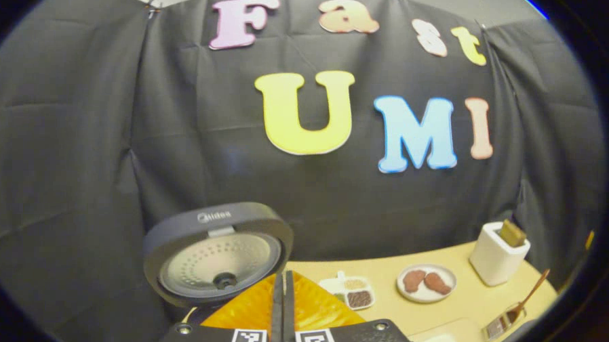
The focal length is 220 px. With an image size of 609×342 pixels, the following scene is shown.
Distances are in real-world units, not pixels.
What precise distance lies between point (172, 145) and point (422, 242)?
43.29 inches

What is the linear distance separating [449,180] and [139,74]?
139.6 cm

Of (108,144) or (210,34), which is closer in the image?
(108,144)

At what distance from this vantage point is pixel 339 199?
2.435ft

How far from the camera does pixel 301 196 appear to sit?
734mm

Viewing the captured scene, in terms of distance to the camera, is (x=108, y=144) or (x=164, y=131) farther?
(x=164, y=131)

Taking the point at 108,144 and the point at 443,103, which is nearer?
the point at 108,144

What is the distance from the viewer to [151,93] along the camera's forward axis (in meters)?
0.66

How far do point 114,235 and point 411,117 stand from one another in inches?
46.65

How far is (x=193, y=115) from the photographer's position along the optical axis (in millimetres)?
692

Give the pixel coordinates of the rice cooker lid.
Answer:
[218,252]

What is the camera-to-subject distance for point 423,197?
758mm

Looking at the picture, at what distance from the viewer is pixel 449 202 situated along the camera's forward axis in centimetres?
76.7

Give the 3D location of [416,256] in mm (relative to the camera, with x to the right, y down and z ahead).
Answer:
(457, 384, 723)

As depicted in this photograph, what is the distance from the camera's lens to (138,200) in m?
0.65

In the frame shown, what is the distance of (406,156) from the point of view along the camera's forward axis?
74.0 cm

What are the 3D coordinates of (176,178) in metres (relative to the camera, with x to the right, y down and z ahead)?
(-0.476, 0.032, 0.710)

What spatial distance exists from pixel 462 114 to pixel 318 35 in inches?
27.52
